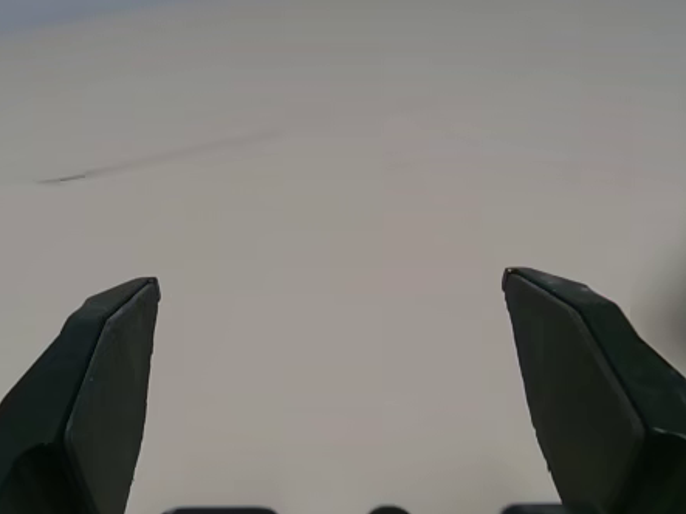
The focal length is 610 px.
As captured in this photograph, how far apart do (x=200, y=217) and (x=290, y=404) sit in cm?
16.6

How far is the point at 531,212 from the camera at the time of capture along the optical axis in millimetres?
357

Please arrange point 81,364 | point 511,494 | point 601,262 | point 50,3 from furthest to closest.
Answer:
point 50,3
point 601,262
point 511,494
point 81,364

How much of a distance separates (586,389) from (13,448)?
0.269 feet

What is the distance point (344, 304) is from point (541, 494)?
0.131 meters

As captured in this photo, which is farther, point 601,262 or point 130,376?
point 601,262

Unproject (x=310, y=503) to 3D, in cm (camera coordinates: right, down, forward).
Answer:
(-1.2, 8.7, 21.3)

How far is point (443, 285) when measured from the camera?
314mm

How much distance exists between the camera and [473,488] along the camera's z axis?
0.215 meters

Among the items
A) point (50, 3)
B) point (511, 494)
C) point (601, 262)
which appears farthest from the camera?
point (50, 3)

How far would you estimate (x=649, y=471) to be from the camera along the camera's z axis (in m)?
0.084

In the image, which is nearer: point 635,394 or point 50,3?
point 635,394

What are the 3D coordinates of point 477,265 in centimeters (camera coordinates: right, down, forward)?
(6.9, 0.5, 32.5)

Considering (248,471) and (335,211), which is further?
(335,211)

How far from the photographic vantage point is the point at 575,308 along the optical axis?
0.344 ft

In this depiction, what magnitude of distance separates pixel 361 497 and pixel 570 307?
13.7 cm

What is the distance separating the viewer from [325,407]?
251mm

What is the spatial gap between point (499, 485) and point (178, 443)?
12.2 centimetres

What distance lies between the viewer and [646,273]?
311 mm

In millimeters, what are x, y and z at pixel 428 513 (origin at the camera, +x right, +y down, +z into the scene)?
(28, 87, 207)

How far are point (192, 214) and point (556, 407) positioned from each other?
31.0 cm

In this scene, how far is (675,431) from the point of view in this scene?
8.1 centimetres

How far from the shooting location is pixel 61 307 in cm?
31.6
